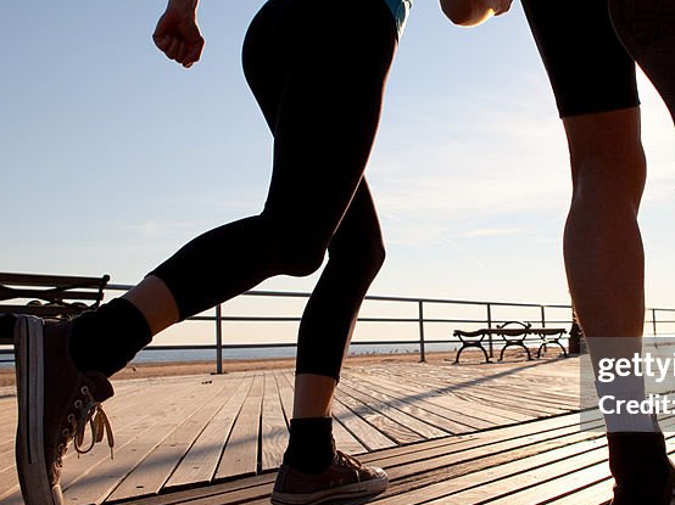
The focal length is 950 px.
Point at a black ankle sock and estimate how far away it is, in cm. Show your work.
Position in the image: (109, 337)
Endpoints: (73, 358), (144, 315)
Apparent size = √((144 - 73)² + (358 - 315)²) = 83 px
Actual size ≈ 9.1 cm
Distance from the camera = focal length × actual size / apparent size = 950 × 9.1 / 83 = 104.2 cm
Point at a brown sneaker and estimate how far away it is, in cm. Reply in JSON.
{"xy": [53, 413], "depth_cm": 101.3}
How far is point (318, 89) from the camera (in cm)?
121.5
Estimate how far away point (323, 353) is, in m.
1.42
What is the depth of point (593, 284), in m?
1.17
